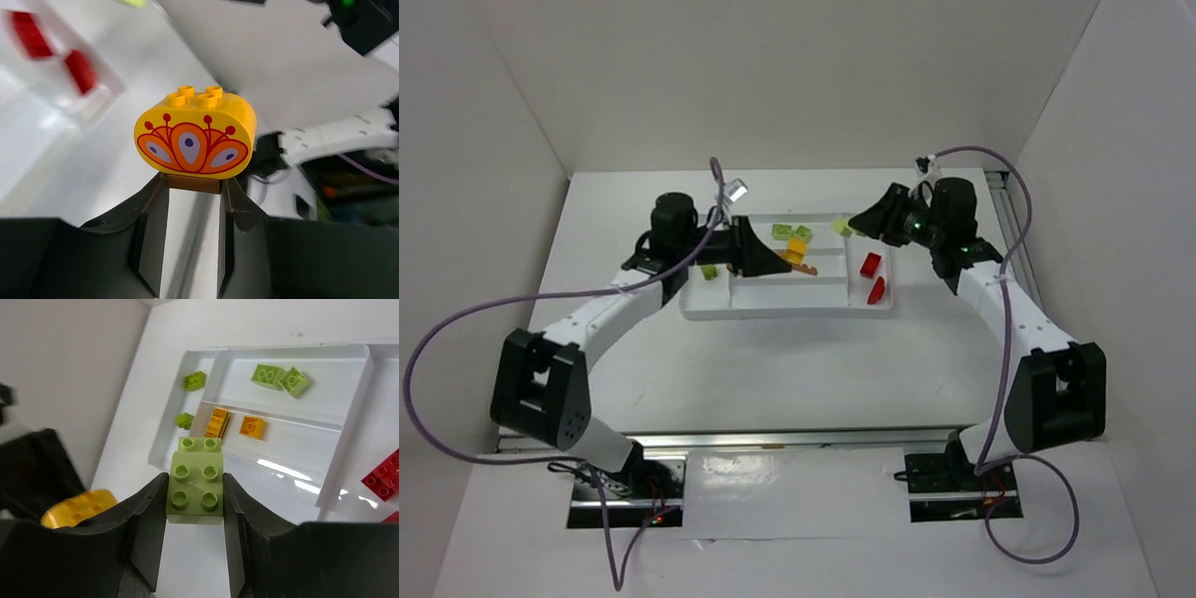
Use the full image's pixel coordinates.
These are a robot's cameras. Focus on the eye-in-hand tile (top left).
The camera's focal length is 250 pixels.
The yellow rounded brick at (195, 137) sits 11.4 centimetres from the camera.
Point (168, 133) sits 11.6 centimetres from the camera.
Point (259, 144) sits 55.2 centimetres from the camera.
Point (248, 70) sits 72.9 centimetres from the camera.
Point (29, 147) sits 29.2 centimetres from the camera.
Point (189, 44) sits 65.2 centimetres from the camera.
